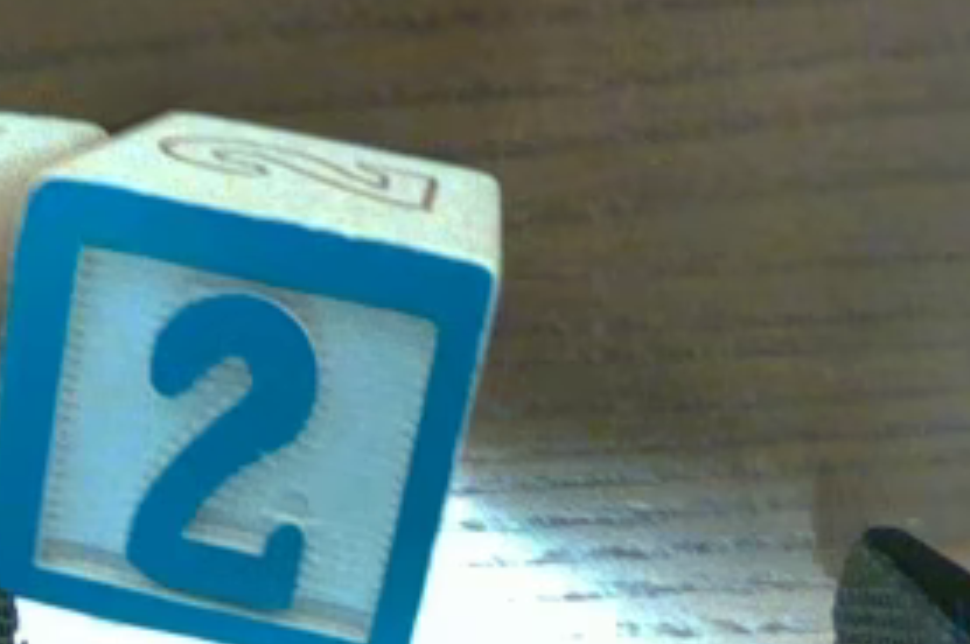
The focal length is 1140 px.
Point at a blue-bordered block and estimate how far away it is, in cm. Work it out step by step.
Position in the image: (253, 285)
Edges: (5, 336), (461, 430)
Size in pixels = sqrt((461 - 5)^2 + (430 - 336)^2) = 466 px
Actual size ≈ 2.9 cm
Distance = focal length * actual size / size in pixels = 1140 * 2.9 / 466 = 7.1 cm
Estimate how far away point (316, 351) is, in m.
0.069
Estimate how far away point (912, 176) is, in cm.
9.5
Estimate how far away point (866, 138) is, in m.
0.094
